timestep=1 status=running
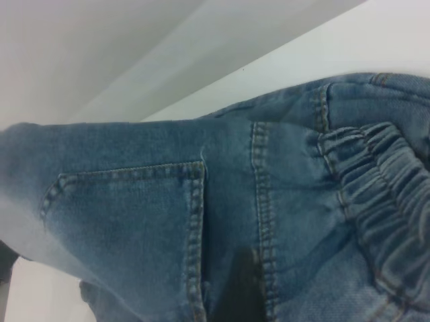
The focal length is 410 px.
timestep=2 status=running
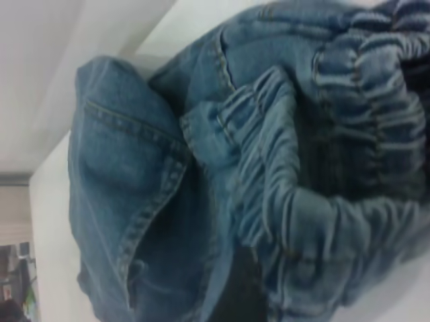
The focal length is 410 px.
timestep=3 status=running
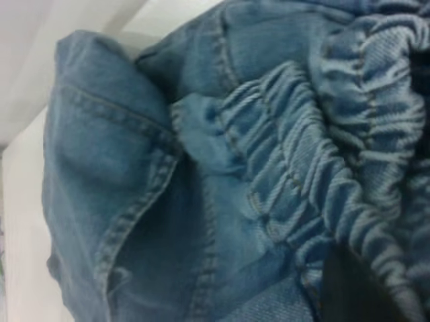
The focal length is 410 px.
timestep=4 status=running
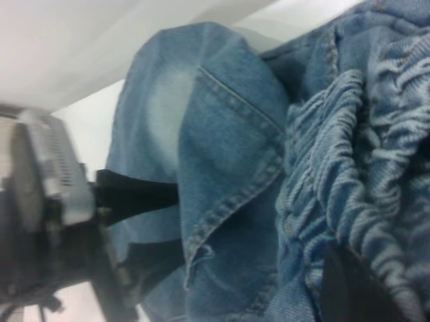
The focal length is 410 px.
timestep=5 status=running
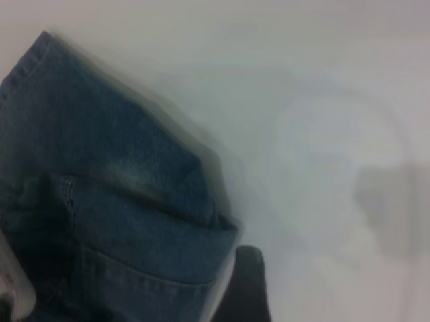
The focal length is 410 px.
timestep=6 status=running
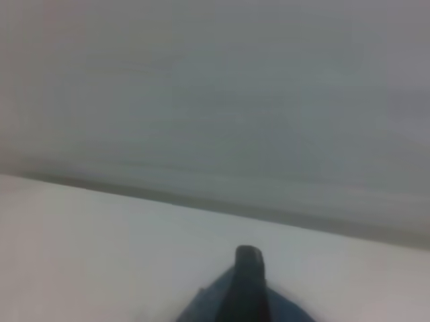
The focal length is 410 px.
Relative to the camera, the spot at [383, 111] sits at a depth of 21.2 inches.
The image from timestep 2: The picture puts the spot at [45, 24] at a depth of 16.6 inches.
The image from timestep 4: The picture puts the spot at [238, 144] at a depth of 10.6 inches.
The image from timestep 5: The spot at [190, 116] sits 12.9 inches from the camera.
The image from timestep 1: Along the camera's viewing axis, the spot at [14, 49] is 19.6 inches out.
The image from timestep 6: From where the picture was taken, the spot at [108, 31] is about 23.9 inches away.
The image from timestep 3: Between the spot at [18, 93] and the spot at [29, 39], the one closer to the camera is the spot at [29, 39].
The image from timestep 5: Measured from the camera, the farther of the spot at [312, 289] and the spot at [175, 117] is the spot at [175, 117].
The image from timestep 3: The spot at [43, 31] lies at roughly 18.0 inches from the camera.
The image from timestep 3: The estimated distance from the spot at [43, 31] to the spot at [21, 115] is 13.1 inches.
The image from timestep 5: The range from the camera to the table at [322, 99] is 11.2 inches.
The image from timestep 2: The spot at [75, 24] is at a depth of 16.9 inches.
